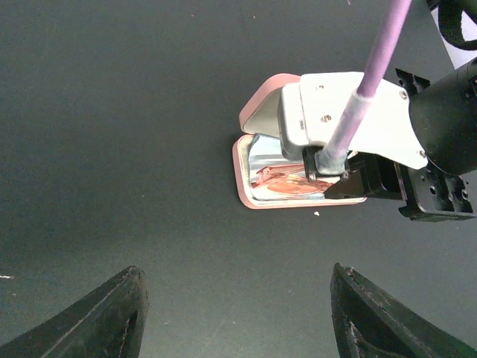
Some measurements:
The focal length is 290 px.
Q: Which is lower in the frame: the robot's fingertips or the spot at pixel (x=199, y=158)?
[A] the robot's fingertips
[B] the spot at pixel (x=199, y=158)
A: [A] the robot's fingertips
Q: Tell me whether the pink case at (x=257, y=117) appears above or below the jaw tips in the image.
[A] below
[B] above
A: [B] above
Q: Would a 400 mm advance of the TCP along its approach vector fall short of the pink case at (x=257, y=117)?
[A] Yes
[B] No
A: [B] No
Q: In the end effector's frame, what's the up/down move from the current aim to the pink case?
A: 12 mm up
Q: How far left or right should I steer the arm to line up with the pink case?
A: 12 mm right
